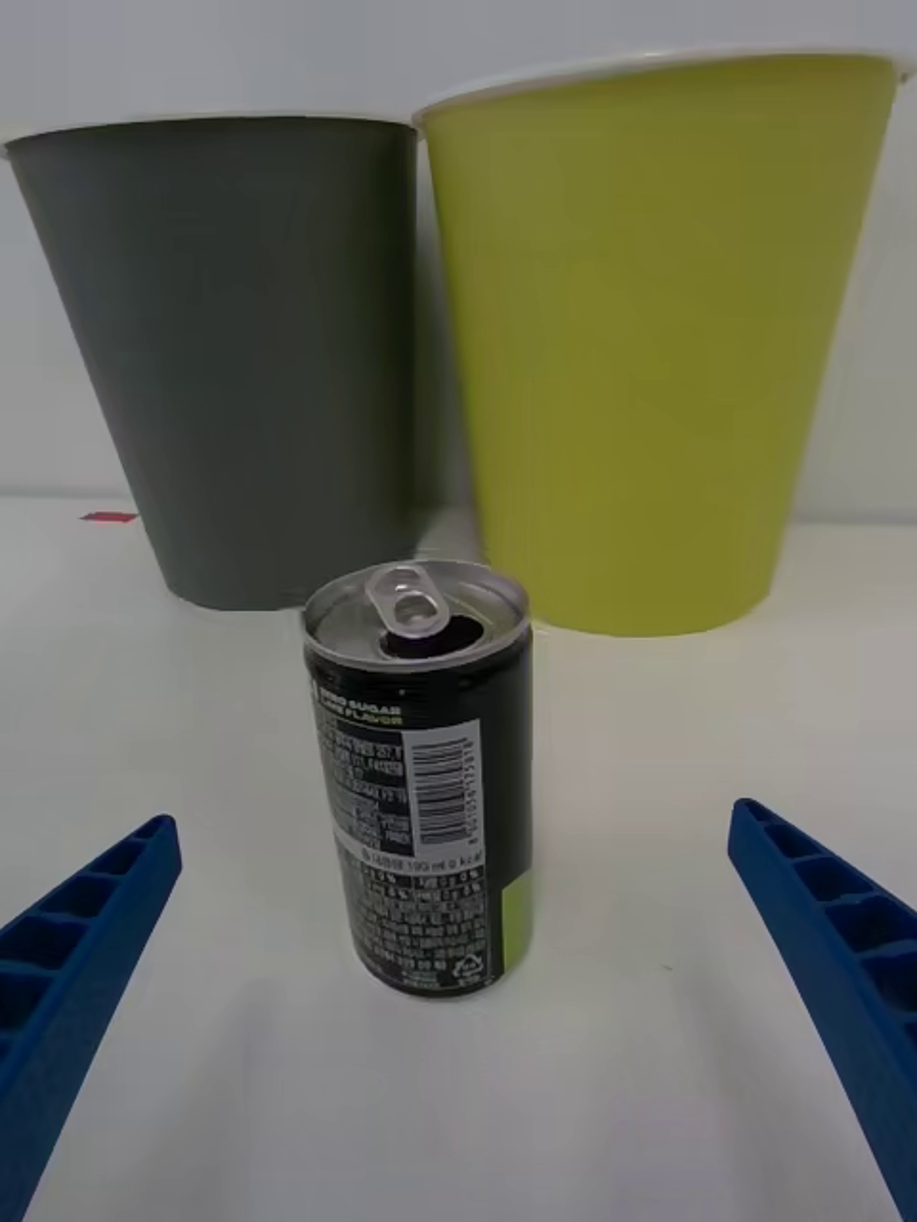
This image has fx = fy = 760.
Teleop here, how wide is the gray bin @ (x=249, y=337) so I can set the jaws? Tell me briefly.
The estimated width of the gray bin @ (x=249, y=337) is 16.3 centimeters.
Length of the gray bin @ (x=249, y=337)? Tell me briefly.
The span of the gray bin @ (x=249, y=337) along its longest direction is 23.0 centimeters.
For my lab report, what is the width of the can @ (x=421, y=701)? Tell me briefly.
The can @ (x=421, y=701) is approximately 4.7 centimeters in width.
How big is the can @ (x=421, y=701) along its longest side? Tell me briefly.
The real-world length of the can @ (x=421, y=701) comes to approximately 11.0 centimeters.
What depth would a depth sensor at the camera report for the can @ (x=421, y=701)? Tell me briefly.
In this image, the depth of the can @ (x=421, y=701) is roughly 14.9 centimeters.
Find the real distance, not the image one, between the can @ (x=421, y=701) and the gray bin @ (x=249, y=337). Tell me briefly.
The gray bin @ (x=249, y=337) lies at a distance from the can @ (x=421, y=701) of about 25.3 centimeters.
